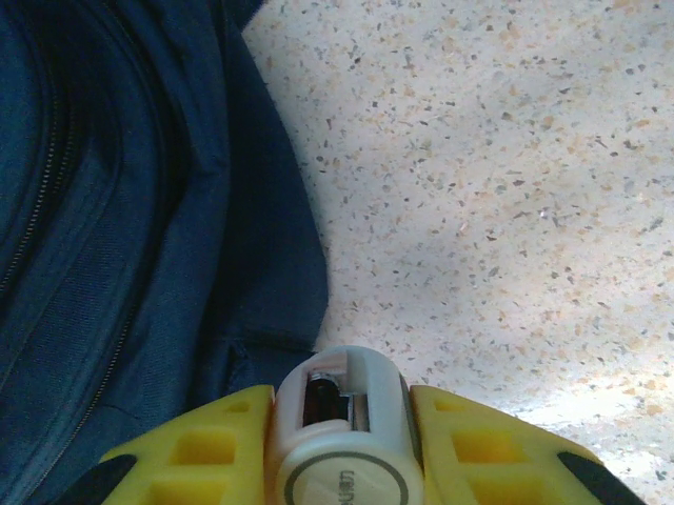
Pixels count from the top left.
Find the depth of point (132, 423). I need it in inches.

5.4 inches

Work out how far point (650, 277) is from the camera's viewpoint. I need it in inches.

5.3 inches

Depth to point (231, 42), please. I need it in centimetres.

17.6 centimetres

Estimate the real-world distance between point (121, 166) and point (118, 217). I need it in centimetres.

1.7 centimetres

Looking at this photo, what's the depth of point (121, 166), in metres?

0.132 metres

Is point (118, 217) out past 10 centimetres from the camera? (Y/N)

Y

